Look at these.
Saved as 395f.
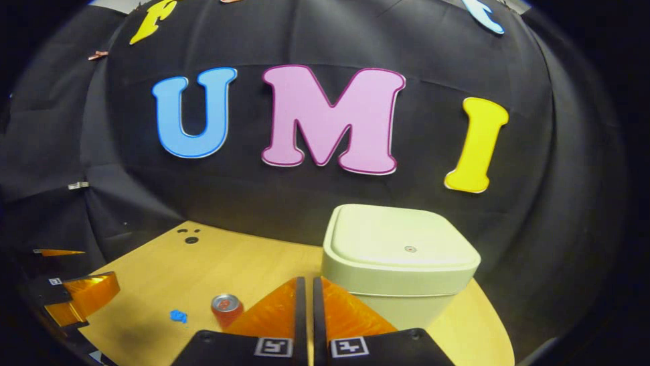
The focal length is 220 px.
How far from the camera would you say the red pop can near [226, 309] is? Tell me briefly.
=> Estimated at 11.0 inches.
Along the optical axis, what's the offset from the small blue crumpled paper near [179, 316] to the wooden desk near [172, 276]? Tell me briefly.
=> by 5.4 inches
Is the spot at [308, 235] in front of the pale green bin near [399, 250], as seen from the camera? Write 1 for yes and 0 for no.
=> 0
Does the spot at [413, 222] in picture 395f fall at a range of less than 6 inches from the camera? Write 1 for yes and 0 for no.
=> 0
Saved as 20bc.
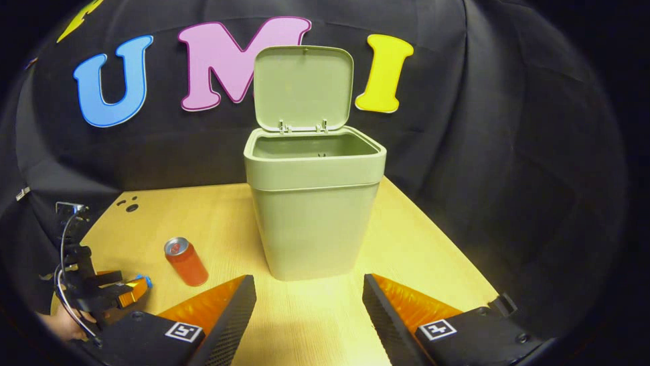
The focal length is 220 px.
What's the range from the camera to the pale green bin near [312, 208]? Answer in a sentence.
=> I'd estimate 12.0 inches.
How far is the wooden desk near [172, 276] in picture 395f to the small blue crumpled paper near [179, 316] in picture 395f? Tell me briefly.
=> roughly 7.1 inches
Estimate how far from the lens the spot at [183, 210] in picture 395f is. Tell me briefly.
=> Roughly 30.4 inches from the viewpoint.
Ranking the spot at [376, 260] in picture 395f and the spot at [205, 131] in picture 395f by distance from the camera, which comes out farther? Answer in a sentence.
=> I think the spot at [205, 131] in picture 395f.
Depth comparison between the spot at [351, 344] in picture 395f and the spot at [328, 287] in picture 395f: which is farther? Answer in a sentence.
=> The spot at [328, 287] in picture 395f is more distant.
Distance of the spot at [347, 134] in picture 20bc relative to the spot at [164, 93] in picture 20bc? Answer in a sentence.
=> They're about 20.7 inches apart.
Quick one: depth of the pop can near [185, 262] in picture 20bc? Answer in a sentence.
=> The depth is 12.2 inches.
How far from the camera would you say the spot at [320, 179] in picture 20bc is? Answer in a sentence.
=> It's 10.9 inches away.
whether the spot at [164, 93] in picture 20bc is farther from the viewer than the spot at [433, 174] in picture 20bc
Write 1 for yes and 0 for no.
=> 0
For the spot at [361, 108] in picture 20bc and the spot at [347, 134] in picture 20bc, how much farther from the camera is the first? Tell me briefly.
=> Close to 8.3 inches.
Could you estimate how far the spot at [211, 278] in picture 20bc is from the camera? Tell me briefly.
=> Roughly 14.7 inches.
